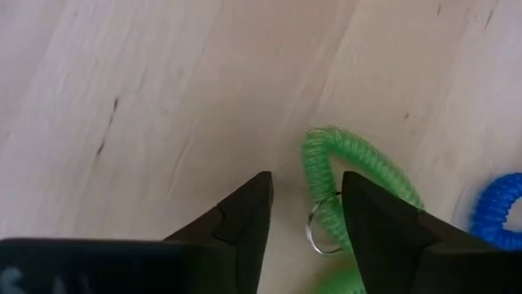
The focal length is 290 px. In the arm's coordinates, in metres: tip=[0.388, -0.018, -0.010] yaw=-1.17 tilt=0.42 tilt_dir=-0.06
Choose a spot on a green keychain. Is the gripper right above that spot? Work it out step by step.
Green keychain: at (319, 165)
Where the gripper would land: (299, 186)
Offset right in the image ≈ 0.003 m
Offset up in the image ≈ 0.010 m
Image right, in the arm's axes = (cos(yaw), sin(yaw)) = (cos(-1.17), sin(-1.17)) = (0.390, -0.921)
Image up, in the arm's axes = (-sin(yaw), cos(yaw)) = (0.921, 0.390)
Move = offset right × image right + offset up × image up = 0.003 × (0.390, -0.921) + 0.010 × (0.921, 0.390) = (0.010, 0.001) m
Goal = tip + move = (0.388, -0.018) + (0.010, 0.001) = (0.398, -0.017) m
Distance to move = √(0.010² + 0.001²) = 0.010 m
Lined up (within 0.02 m)? 0.010 < 0.02, so yes
